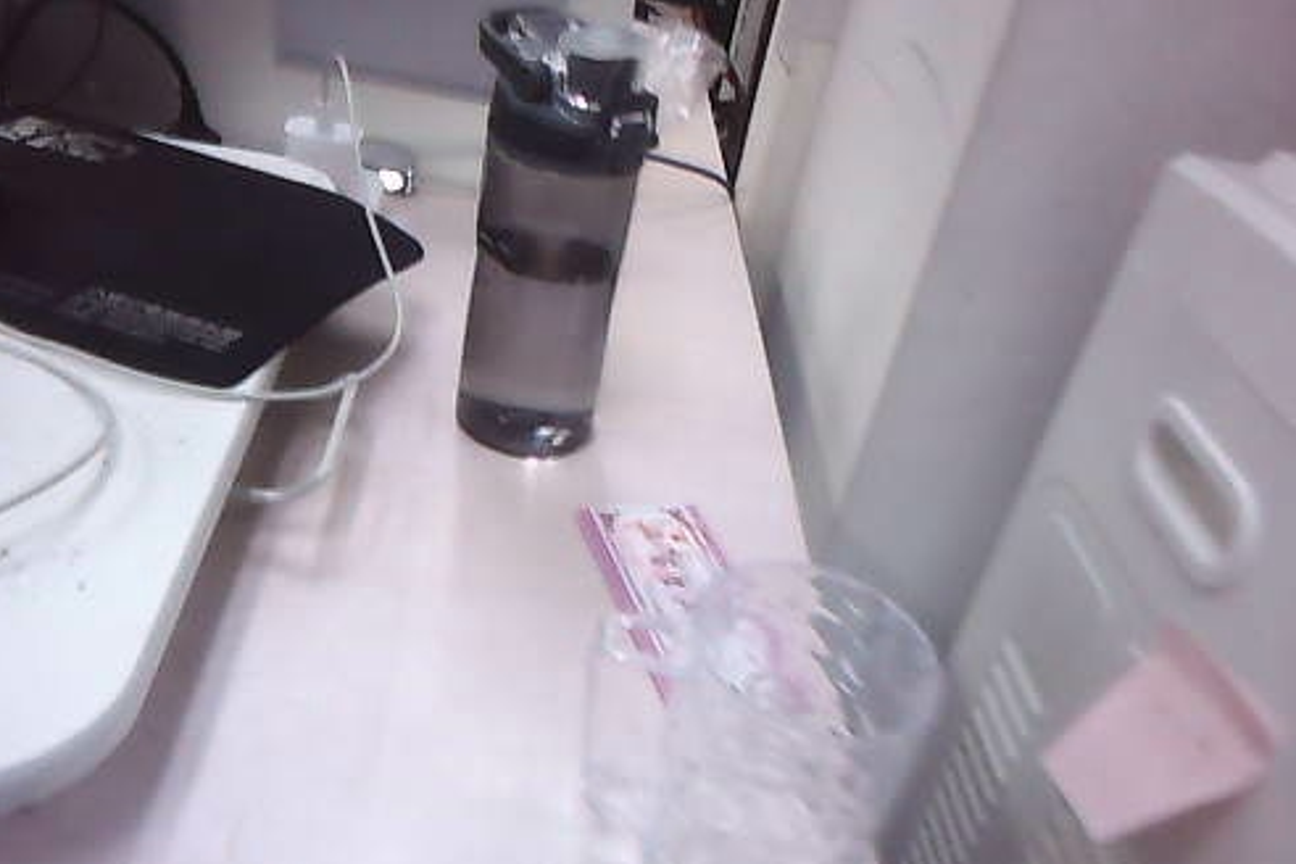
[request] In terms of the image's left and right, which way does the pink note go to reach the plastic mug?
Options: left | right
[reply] left
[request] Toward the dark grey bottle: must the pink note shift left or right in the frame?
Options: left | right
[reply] left
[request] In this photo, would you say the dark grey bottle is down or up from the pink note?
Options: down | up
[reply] up
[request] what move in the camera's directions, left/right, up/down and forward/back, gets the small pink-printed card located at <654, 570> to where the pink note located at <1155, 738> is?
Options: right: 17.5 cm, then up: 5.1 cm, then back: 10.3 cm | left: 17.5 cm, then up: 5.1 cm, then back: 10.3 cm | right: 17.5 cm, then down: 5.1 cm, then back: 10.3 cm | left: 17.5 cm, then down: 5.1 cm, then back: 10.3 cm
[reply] right: 17.5 cm, then down: 5.1 cm, then back: 10.3 cm
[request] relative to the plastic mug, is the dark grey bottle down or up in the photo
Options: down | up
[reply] up
